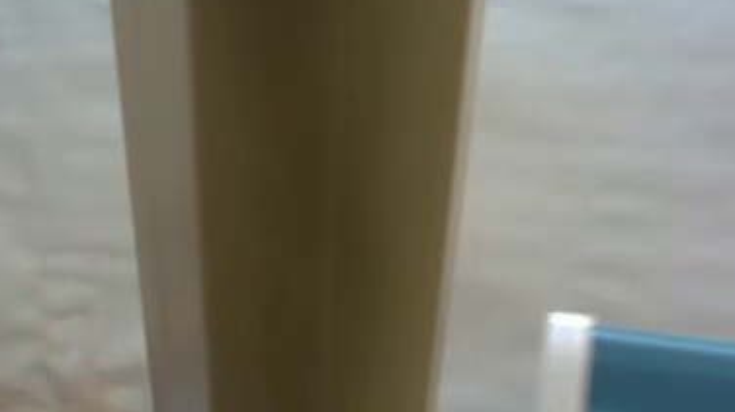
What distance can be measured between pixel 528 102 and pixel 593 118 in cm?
5.7

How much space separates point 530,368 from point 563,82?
0.26 metres

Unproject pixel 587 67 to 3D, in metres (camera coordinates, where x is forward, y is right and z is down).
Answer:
(0.597, 0.192, -0.122)

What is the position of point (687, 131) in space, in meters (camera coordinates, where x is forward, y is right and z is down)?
(0.570, 0.264, -0.061)

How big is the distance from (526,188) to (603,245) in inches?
3.19

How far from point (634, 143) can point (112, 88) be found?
57.3 centimetres

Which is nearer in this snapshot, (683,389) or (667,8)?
(683,389)

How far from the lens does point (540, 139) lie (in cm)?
60.4

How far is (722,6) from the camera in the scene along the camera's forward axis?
0.57 metres

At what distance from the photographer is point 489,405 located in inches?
23.50

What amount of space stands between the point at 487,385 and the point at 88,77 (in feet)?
1.92

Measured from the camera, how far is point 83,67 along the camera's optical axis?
0.77 m

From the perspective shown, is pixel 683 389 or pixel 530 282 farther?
pixel 530 282

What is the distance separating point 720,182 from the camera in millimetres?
559

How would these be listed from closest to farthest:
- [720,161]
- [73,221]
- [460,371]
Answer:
[720,161]
[460,371]
[73,221]

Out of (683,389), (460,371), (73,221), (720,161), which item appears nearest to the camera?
(683,389)

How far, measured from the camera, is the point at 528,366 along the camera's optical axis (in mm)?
590

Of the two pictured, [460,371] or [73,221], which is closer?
[460,371]

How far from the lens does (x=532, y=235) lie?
59.8 centimetres

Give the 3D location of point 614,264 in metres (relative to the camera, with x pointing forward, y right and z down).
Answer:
(0.577, 0.211, 0.051)

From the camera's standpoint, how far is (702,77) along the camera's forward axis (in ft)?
1.87

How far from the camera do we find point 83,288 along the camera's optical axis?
0.75 metres

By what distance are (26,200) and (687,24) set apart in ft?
2.47
